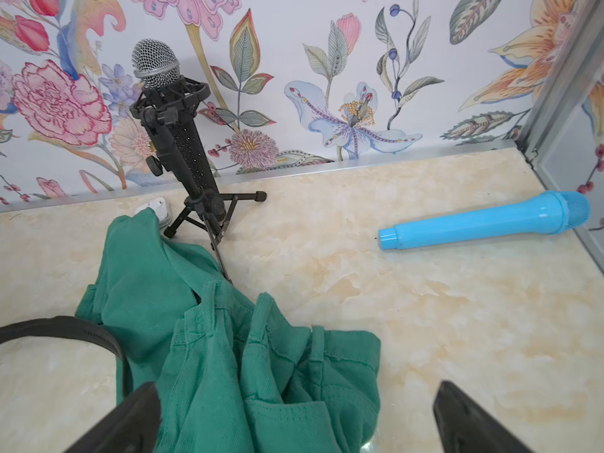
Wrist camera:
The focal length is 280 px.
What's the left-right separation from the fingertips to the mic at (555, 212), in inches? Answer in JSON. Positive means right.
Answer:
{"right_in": 11.5}
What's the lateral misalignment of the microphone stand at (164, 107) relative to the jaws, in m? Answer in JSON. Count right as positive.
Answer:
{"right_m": -0.143}
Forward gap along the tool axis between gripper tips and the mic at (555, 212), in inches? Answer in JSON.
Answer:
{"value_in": 9.5}
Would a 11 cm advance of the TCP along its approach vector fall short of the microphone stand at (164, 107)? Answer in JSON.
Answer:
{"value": true}
